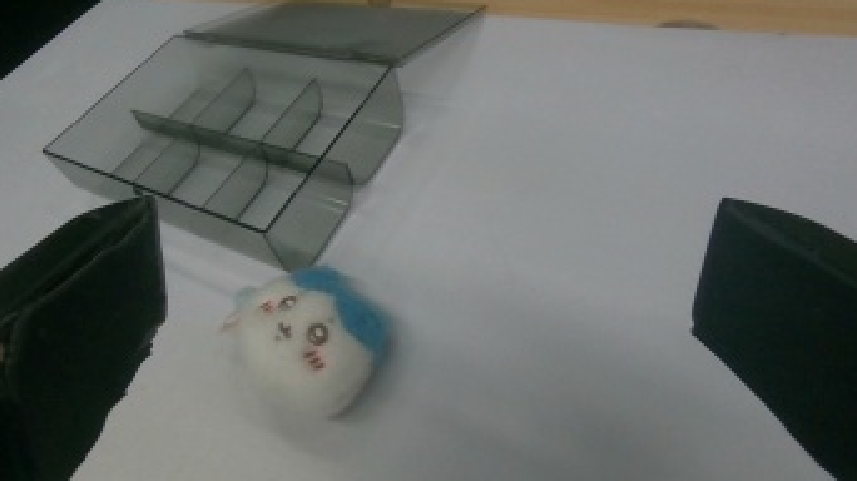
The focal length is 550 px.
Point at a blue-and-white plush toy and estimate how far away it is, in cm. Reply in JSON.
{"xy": [309, 329], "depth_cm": 21.3}
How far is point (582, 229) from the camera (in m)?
0.252
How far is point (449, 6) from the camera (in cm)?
39.9
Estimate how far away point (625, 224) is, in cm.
24.9
